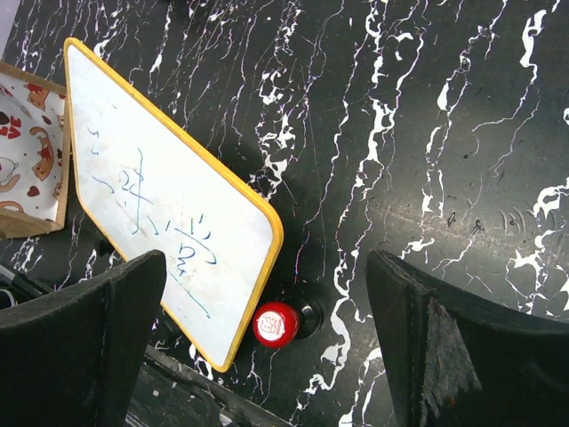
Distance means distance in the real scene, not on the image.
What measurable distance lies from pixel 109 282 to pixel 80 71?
313 mm

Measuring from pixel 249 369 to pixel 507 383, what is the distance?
33.0 centimetres

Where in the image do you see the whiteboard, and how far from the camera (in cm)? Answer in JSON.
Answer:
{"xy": [169, 222], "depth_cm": 30.9}

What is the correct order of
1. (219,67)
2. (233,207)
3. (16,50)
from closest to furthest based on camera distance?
1. (233,207)
2. (219,67)
3. (16,50)

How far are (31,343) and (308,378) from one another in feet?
1.01

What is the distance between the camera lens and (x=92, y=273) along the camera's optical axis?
463mm

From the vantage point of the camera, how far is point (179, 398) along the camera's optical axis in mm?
389

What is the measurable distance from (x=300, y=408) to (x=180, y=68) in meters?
0.42

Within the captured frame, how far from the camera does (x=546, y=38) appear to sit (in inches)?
11.68

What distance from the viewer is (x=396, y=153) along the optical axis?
332mm

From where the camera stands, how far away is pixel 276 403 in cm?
34.2

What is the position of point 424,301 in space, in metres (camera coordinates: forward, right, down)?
(0.095, 0.038, 0.023)

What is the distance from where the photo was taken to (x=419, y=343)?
0.10 m

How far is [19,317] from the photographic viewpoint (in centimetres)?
7.3

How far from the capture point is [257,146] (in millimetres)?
393

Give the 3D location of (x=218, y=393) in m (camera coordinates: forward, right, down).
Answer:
(0.371, -0.071, 0.189)

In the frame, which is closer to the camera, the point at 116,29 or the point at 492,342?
the point at 492,342

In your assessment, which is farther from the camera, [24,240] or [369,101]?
[24,240]
